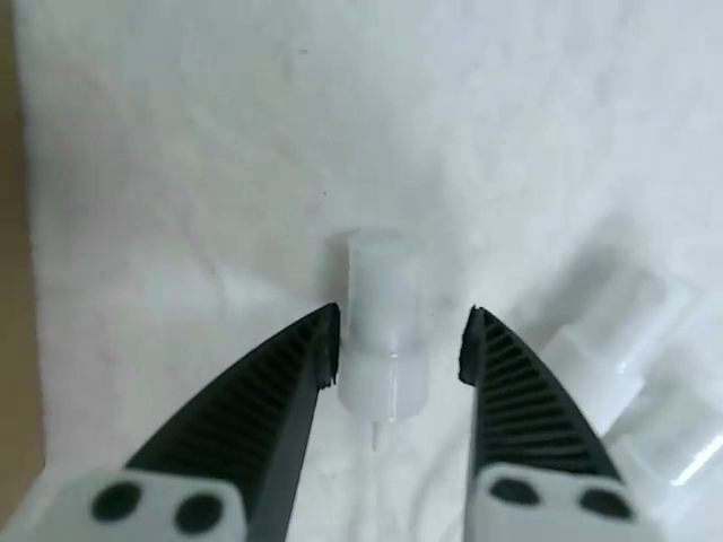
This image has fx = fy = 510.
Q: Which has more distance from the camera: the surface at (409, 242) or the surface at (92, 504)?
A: The surface at (409, 242)
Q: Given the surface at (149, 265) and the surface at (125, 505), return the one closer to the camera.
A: The surface at (125, 505)
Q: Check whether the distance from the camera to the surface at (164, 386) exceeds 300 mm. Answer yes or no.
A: No
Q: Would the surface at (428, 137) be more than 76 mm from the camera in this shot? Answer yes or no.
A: Yes
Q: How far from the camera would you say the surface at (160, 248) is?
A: 129 mm
